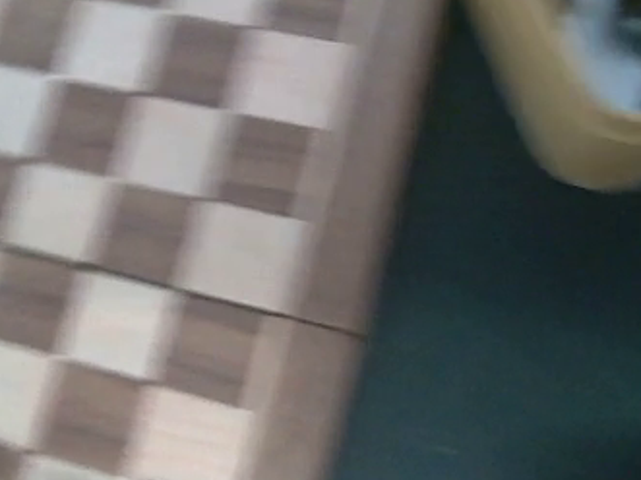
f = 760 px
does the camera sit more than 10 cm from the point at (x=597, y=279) yes
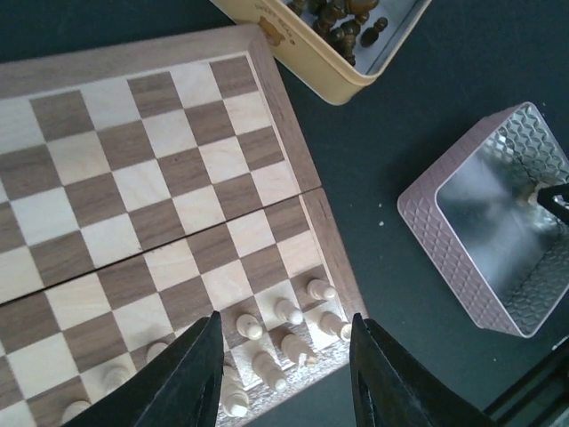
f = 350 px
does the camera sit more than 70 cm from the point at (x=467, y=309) no
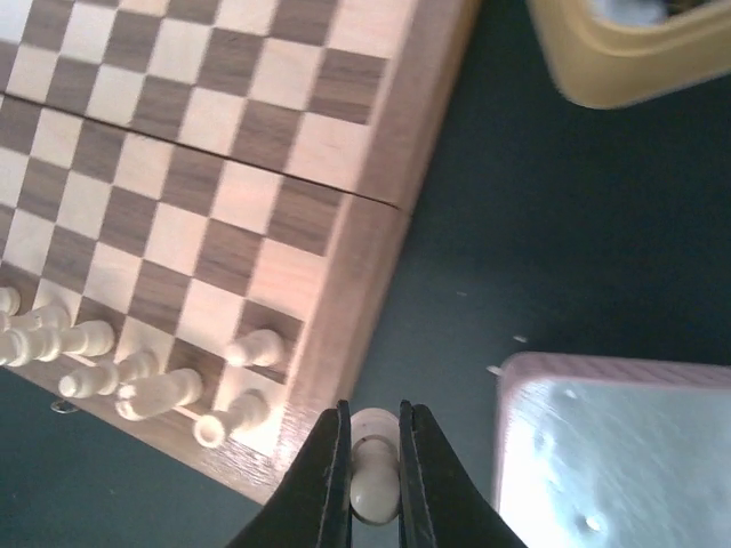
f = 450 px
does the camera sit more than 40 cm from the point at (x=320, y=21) no
